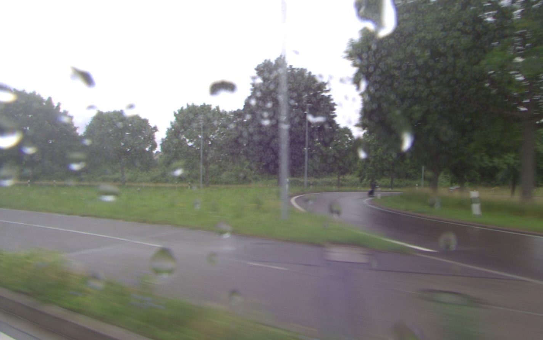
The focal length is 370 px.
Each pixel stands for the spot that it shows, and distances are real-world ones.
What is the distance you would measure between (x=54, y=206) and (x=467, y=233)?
42.8 ft

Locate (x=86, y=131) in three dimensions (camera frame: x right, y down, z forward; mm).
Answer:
(-24571, -4912, 51648)

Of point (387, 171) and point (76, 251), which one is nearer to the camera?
point (76, 251)

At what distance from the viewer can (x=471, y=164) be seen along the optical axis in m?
35.0

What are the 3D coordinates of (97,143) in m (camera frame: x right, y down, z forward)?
(-22.59, -3.24, 50.68)

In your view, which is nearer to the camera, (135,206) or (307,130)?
(135,206)

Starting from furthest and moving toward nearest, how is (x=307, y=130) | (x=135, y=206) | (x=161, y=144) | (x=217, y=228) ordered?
1. (x=161, y=144)
2. (x=307, y=130)
3. (x=135, y=206)
4. (x=217, y=228)

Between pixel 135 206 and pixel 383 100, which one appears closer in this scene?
pixel 135 206

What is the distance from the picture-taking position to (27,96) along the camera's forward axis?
163 ft

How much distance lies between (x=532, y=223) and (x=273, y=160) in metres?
33.5

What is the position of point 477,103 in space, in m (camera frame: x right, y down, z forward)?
(9.47, -2.96, 16.64)

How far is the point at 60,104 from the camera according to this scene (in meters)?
51.5

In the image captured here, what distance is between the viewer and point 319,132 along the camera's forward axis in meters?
42.0

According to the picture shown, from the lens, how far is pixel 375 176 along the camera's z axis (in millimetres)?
68280

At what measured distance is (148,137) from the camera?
58.6 meters

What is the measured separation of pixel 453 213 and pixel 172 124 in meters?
47.7

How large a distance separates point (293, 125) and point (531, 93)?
3015 centimetres

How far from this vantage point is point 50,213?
38.4 feet

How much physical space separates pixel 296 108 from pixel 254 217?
3872cm

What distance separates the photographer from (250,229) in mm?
8475

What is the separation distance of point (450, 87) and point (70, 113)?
52.0 meters

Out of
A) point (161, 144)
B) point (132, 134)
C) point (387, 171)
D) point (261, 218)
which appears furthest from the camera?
point (387, 171)

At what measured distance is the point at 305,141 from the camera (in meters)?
41.4
